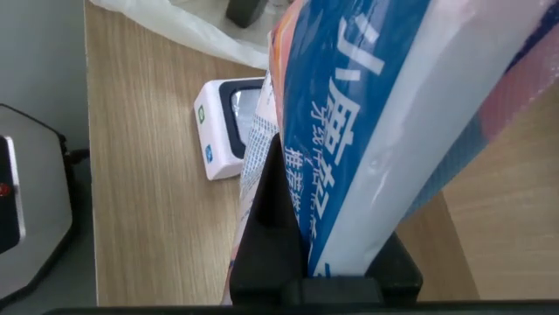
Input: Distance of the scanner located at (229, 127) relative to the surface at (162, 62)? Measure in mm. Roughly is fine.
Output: roughly 132 millimeters
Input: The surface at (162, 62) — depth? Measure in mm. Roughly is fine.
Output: roughly 337 millimeters
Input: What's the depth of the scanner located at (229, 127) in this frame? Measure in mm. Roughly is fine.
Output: roughly 283 millimeters
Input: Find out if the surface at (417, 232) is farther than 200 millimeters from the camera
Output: yes
